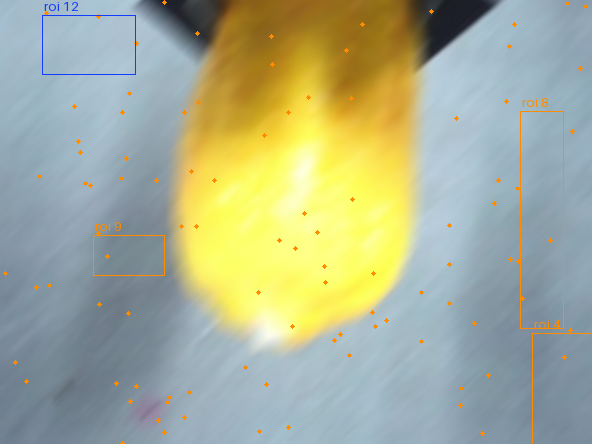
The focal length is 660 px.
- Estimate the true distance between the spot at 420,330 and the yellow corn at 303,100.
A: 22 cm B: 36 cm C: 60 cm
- A
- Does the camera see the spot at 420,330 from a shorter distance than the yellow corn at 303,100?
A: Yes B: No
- B
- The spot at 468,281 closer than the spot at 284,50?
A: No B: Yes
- A
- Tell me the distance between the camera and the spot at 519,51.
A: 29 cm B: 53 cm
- A
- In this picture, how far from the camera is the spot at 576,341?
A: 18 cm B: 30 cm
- B
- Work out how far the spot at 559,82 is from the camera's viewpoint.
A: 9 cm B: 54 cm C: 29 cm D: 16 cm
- C
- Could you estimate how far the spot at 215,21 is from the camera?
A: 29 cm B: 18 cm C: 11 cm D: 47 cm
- C
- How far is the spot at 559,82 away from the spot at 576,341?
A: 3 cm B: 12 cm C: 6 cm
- B
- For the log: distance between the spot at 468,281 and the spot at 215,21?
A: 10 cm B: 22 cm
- B
